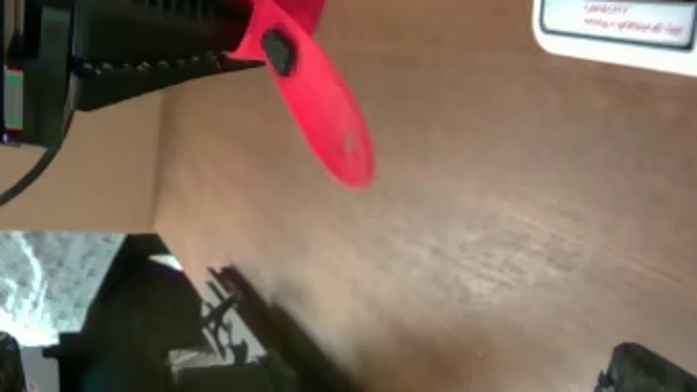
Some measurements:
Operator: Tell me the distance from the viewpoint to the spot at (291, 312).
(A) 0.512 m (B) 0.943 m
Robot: A
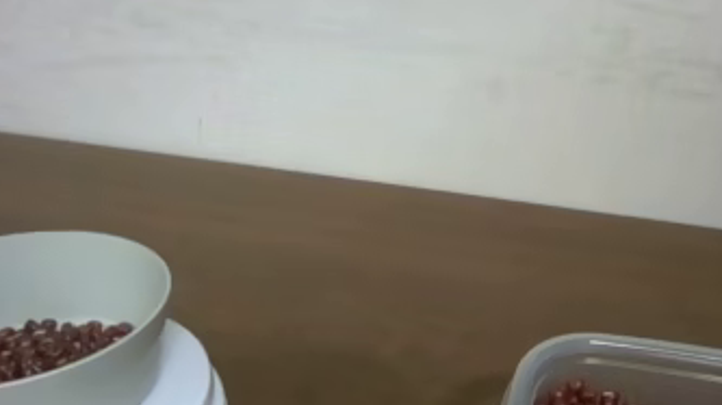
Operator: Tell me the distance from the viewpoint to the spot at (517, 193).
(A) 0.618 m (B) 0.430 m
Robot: A
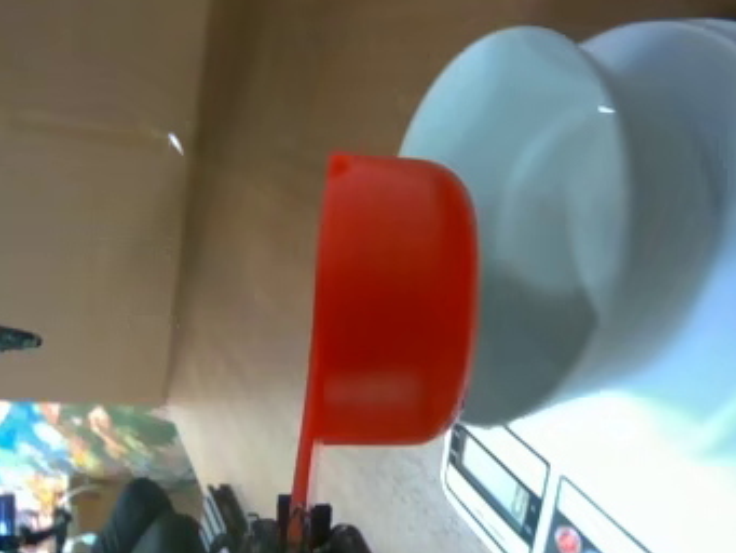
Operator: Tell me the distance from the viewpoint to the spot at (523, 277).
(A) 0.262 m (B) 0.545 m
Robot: A
